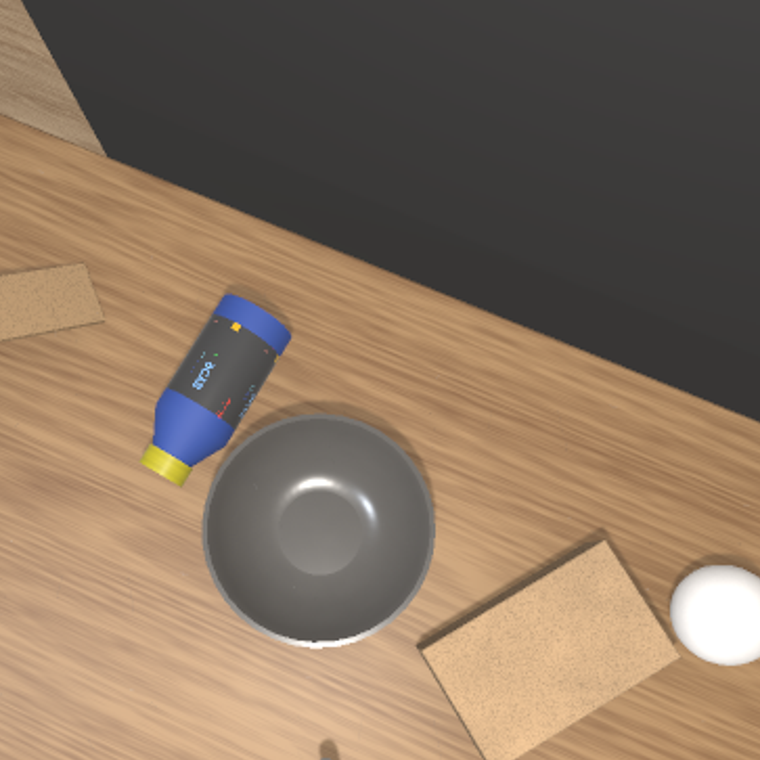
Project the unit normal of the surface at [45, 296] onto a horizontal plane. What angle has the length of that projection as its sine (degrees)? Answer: 26
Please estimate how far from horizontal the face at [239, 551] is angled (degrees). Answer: 47
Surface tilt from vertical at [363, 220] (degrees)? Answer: 0
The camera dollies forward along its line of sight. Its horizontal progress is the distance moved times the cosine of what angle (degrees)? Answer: 75
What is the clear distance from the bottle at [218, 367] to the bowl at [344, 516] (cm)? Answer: 1.3
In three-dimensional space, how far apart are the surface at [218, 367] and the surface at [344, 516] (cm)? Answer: 12.0
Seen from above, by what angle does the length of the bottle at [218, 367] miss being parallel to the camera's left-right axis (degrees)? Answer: 60
